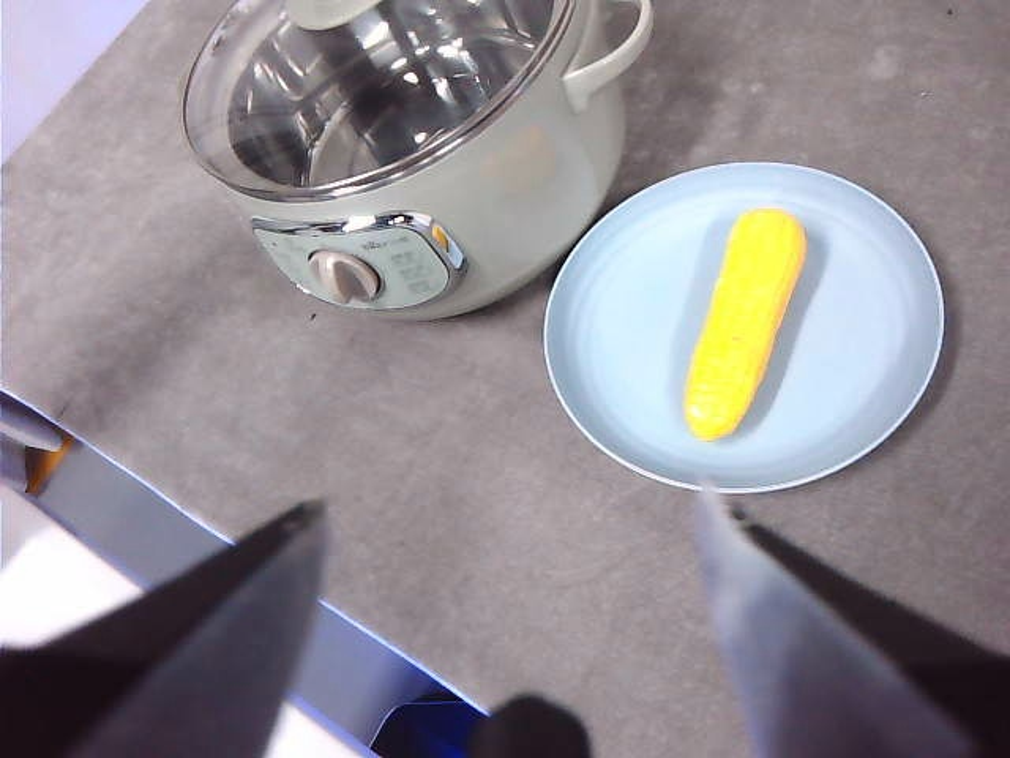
**Determine the length of the yellow corn located at (766, 248). Use cm. Digits only.**
12.9

**How wide is the yellow corn located at (766, 248) from the gripper's point of view? Use cm. Digits only.**
3.4

**which of the pot located at (415, 153) and the lid located at (300, 114) does the camera see from farther away**
lid

**Determine the physical width of the plate located at (860, 335). Use cm. Digits only.**
19.8

**What's the camera depth reading for the plate located at (860, 335)? Use cm. Digits only.**
36.7

**Please compute the straight-line distance between the yellow corn located at (766, 248) and the plate located at (860, 335). Use cm. Digits only.**
6.6

